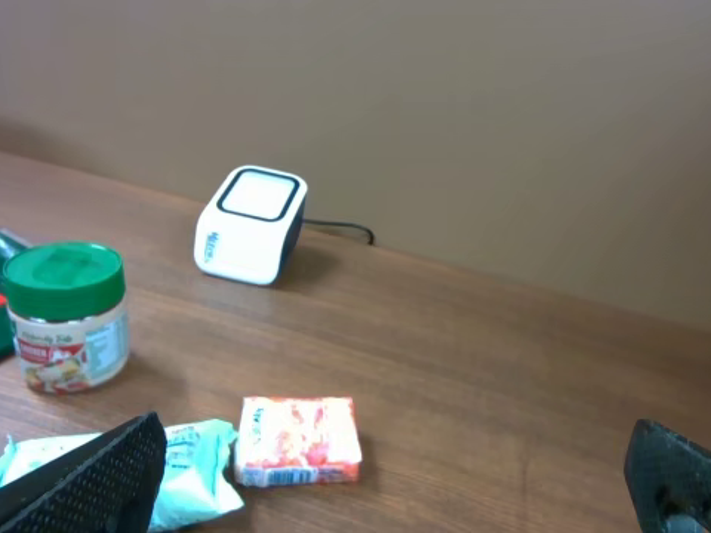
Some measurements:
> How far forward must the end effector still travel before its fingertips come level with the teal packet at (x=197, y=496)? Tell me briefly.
Something like 0.095 m.
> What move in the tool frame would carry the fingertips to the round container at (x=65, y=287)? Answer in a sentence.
Shift 0.201 m left, 0.062 m down and 0.184 m forward.
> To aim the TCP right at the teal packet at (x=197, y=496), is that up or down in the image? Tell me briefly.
Should be down.
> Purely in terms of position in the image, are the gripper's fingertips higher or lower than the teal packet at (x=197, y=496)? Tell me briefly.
In the image, the gripper's fingertips appear higher than the teal packet at (x=197, y=496).
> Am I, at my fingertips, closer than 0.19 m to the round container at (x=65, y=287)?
No
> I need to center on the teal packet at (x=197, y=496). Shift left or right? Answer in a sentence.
I'm going with left.
